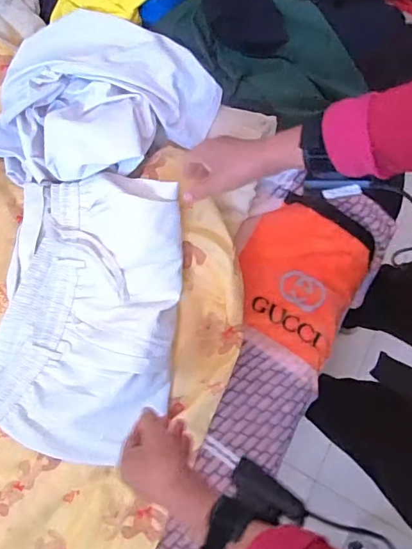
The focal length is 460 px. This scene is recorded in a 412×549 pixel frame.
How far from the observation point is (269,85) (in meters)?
0.706

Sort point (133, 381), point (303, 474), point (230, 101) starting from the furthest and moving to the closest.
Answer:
point (303, 474) > point (230, 101) > point (133, 381)

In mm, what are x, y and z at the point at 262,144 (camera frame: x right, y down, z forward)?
(59, -149, 506)

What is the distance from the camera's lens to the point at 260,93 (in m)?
0.709

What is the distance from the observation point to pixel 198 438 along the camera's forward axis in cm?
74.5

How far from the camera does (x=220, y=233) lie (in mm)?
694

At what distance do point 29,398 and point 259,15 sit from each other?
2.224 ft

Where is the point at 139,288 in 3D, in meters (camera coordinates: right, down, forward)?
(-0.100, 0.013, 0.658)

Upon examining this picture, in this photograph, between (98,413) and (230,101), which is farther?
(230,101)

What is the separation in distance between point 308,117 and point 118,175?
11.91 inches

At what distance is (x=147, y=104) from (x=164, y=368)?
0.384m

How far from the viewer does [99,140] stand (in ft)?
2.026

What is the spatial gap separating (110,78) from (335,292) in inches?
19.51

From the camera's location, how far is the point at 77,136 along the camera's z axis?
0.621 meters

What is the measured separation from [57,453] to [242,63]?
25.97 inches

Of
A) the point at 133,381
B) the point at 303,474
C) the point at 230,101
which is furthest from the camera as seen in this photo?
the point at 303,474

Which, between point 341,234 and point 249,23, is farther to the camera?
point 341,234

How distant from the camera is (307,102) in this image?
69.4 cm

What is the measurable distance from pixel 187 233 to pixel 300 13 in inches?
14.86

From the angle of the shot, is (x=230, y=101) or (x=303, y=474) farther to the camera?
(x=303, y=474)

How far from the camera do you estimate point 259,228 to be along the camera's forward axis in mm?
797

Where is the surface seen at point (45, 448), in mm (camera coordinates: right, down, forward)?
(-239, 246, 685)

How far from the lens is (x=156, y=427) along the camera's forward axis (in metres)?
0.546
